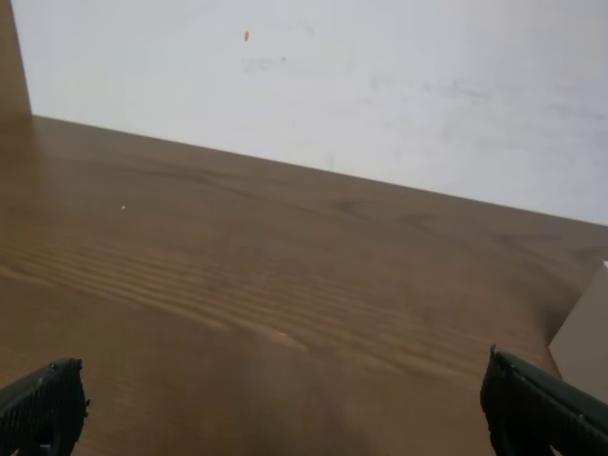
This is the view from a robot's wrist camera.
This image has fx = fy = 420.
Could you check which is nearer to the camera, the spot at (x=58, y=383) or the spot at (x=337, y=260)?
The spot at (x=58, y=383) sits closer.
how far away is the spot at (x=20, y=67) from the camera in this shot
It's about 622 mm away.
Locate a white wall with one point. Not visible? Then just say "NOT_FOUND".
(x=374, y=74)
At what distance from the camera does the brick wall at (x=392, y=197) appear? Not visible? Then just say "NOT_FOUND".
NOT_FOUND
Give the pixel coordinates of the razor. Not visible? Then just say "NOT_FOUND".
NOT_FOUND
